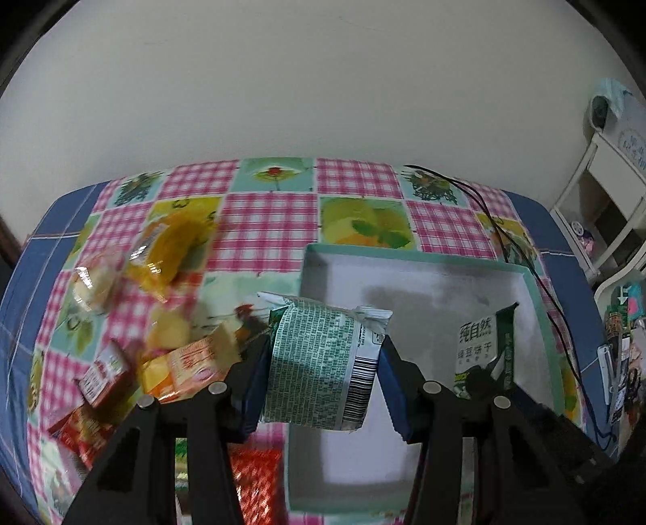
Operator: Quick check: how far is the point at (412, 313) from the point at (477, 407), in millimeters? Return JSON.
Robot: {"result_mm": 170}
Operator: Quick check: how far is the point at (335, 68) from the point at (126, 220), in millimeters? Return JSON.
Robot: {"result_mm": 374}
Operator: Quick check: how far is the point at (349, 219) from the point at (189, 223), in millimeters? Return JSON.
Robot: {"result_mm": 183}
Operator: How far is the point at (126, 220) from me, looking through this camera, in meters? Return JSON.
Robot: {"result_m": 0.279}
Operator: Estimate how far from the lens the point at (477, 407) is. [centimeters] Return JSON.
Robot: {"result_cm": 6.4}
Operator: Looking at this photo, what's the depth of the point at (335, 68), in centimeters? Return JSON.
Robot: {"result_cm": 25.5}
